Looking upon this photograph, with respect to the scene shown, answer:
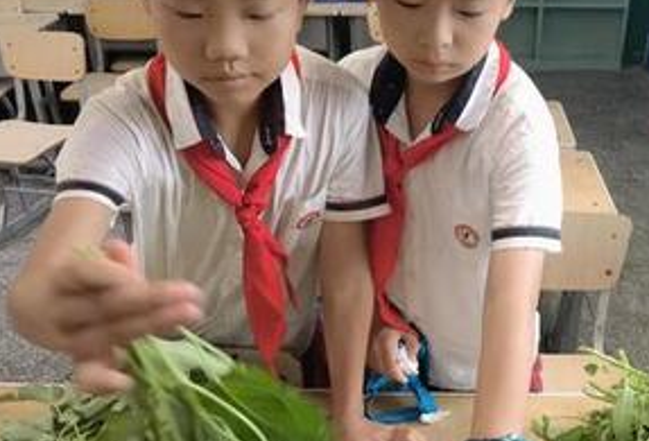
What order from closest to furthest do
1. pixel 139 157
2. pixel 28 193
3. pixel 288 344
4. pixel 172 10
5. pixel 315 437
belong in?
pixel 315 437
pixel 172 10
pixel 139 157
pixel 288 344
pixel 28 193

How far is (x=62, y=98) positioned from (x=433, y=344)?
144 inches

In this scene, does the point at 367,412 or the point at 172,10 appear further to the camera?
the point at 367,412

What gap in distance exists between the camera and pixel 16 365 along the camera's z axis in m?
2.92

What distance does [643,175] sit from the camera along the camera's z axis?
13.7 feet

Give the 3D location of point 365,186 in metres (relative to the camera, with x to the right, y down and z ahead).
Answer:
(0.07, -0.05, 1.12)

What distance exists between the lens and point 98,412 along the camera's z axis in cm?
113

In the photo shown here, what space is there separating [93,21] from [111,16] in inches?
4.2

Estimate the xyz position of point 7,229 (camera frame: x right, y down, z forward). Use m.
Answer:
(-1.51, 0.07, 3.94)

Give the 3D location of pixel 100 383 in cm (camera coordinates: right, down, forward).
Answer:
(-14, 11, 51)

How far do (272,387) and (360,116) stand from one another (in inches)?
24.7

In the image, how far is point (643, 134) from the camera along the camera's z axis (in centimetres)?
475

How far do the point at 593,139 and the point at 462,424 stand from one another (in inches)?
156

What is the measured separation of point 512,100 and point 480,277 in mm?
287

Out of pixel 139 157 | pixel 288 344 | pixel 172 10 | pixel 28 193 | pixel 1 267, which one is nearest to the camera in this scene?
pixel 172 10

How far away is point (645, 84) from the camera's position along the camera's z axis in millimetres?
5735

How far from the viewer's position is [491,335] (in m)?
0.92

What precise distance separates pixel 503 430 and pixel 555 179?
1.22 feet

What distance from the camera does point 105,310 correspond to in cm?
50

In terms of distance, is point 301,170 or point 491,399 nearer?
point 491,399

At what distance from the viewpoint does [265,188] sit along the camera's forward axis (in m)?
1.09

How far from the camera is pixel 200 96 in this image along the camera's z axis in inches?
41.3

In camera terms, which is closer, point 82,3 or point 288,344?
point 288,344
